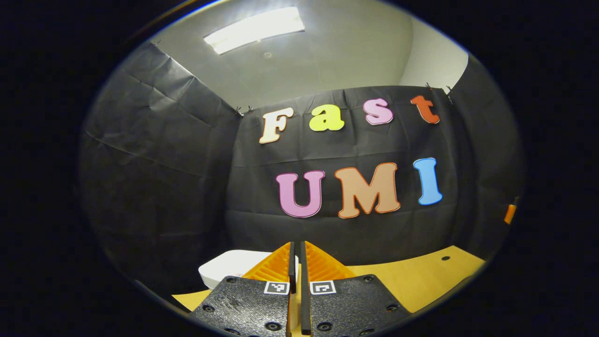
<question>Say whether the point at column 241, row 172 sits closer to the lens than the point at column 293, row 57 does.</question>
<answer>yes</answer>
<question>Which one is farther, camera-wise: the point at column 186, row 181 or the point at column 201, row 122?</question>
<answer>the point at column 201, row 122</answer>
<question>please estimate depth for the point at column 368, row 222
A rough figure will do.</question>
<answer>71 cm</answer>
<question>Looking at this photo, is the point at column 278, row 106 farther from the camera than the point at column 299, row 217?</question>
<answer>yes</answer>
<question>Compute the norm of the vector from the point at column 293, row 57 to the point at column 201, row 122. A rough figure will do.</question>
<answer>154 cm</answer>
